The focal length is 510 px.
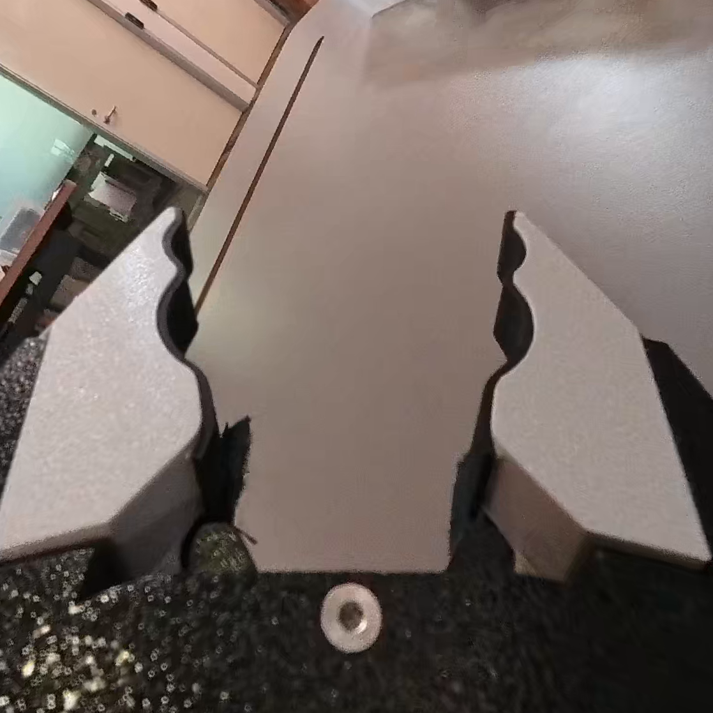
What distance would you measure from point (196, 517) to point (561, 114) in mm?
217

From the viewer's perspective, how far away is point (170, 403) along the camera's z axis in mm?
78

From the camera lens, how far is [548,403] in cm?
8.0

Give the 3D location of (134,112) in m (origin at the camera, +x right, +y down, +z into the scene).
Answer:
(-1.778, -1.958, 3.773)

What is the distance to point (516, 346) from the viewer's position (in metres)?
0.099

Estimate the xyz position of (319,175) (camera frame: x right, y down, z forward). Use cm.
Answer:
(-3.0, -15.0, 39.8)

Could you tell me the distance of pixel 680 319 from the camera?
147 mm

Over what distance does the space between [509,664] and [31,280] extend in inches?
69.77

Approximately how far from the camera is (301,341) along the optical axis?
30.8 centimetres

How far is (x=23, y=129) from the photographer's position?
3350 millimetres

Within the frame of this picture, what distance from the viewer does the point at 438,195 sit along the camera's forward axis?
0.259 meters

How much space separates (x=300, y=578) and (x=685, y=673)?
36 millimetres

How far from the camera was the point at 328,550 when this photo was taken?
0.223 meters

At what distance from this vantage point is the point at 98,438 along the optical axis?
0.073 m

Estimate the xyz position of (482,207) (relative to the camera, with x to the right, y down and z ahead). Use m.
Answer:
(0.058, -0.070, 0.230)
